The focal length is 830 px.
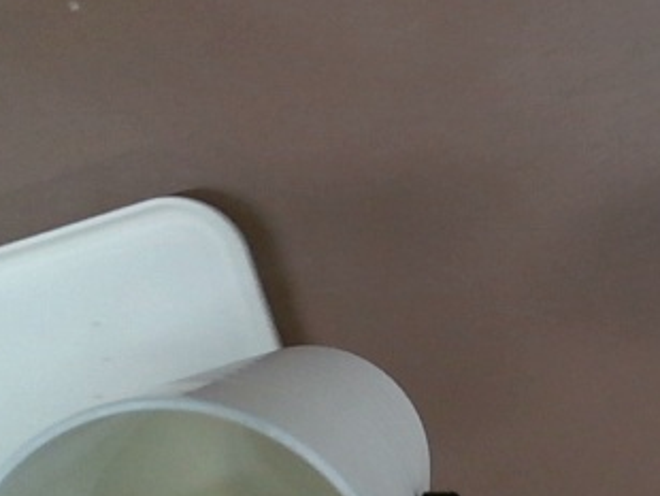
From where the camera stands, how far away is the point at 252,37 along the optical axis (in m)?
0.355

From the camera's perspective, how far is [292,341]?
1.214 feet

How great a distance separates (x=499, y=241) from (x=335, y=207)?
0.235 feet

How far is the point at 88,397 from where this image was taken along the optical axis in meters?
0.391

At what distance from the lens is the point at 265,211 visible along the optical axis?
0.364 meters

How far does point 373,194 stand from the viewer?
13.93 inches

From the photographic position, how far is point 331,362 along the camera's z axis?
191 mm

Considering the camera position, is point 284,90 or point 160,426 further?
point 284,90

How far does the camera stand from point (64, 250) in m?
0.381

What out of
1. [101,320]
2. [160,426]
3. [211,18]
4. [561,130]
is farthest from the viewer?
[101,320]

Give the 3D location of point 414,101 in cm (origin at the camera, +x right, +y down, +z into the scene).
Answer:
(3.6, -6.2, 34.5)

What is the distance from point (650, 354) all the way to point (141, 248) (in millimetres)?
225

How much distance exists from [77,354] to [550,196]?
0.721 ft

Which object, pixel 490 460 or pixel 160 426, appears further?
pixel 490 460

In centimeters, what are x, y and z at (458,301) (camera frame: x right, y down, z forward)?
(5.6, 2.3, 35.3)

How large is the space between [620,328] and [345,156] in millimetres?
139

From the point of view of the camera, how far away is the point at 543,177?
33.8cm

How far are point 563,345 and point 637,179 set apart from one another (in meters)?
0.078

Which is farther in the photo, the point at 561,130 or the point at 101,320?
the point at 101,320

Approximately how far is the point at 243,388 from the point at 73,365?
262mm

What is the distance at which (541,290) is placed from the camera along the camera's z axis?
0.345m

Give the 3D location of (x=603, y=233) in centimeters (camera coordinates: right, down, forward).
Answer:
(11.5, -0.6, 33.6)

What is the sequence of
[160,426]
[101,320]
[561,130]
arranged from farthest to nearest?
[101,320], [561,130], [160,426]
